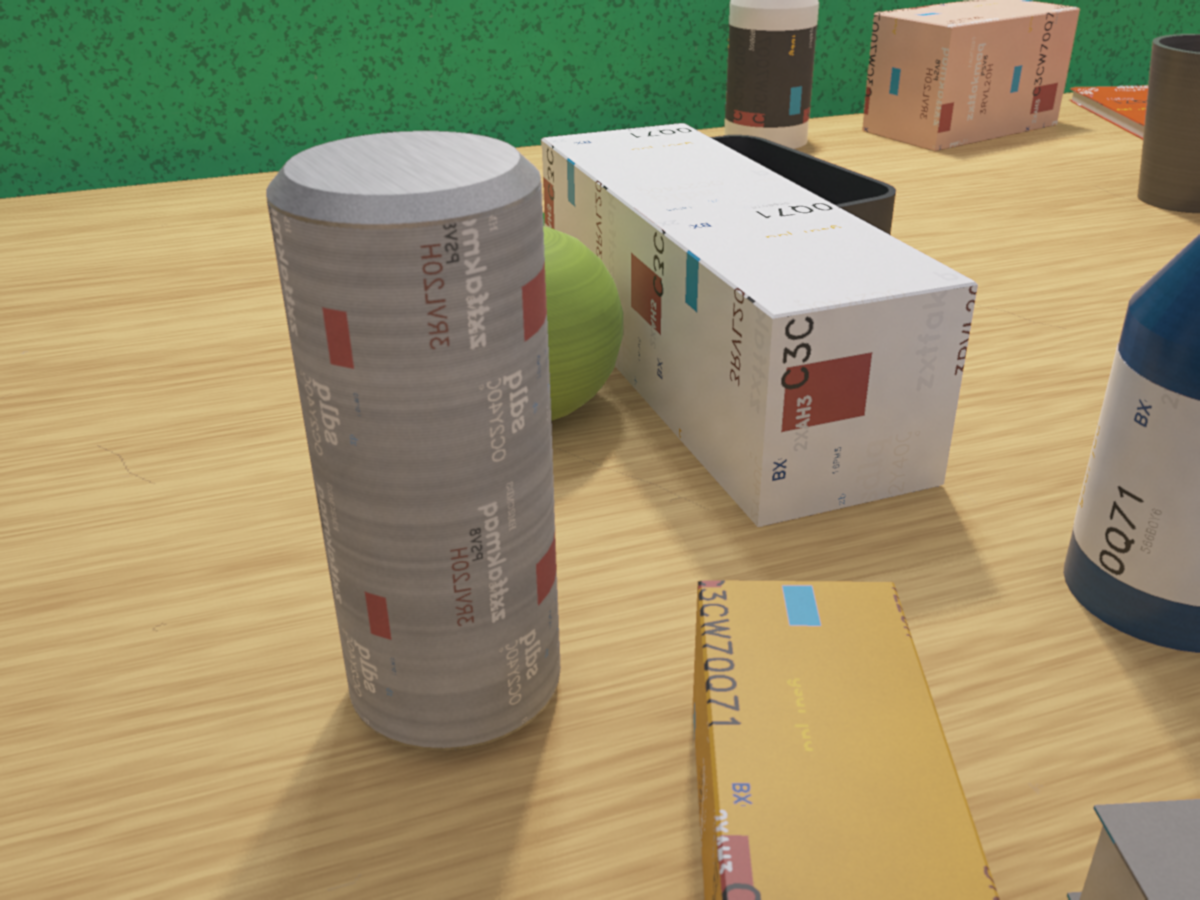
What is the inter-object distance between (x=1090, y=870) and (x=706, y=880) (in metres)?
0.075

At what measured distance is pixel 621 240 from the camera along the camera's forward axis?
0.404m

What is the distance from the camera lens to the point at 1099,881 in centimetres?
21.1

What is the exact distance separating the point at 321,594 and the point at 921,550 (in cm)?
17.7

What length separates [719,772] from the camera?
0.200m

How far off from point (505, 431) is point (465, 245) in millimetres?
41

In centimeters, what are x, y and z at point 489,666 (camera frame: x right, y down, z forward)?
(-2.5, 4.8, 24.4)

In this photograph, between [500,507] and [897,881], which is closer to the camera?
[897,881]

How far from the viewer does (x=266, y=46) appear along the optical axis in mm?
694

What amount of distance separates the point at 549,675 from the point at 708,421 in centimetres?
12.4

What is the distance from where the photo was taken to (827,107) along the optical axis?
0.842 meters

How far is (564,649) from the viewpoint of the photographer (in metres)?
0.290

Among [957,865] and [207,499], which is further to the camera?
[207,499]

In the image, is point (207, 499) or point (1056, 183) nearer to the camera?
point (207, 499)

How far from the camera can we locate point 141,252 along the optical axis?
0.564 meters

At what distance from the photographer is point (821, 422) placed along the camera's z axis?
32.7cm

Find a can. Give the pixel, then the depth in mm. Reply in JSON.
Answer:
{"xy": [427, 424], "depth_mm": 211}

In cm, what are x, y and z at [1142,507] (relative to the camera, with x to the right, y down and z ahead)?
(13.7, 1.5, 27.6)
